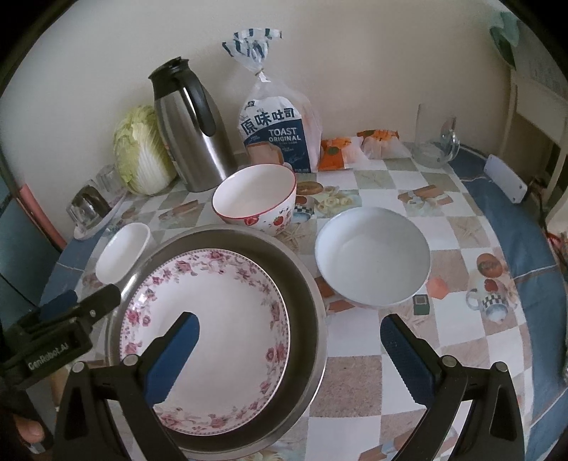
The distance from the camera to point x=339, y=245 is 22.8 cm.
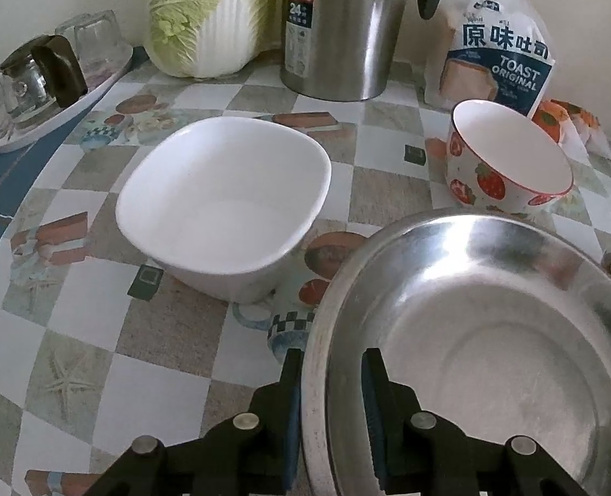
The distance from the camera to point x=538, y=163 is 23.4 cm.
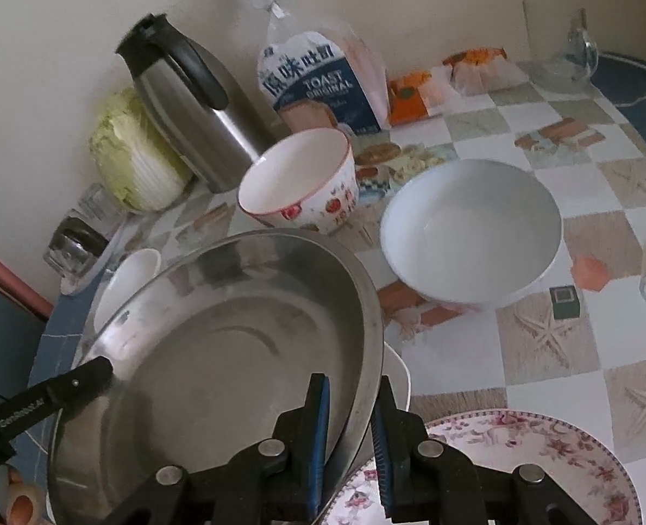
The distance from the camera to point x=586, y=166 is 22.5 cm.
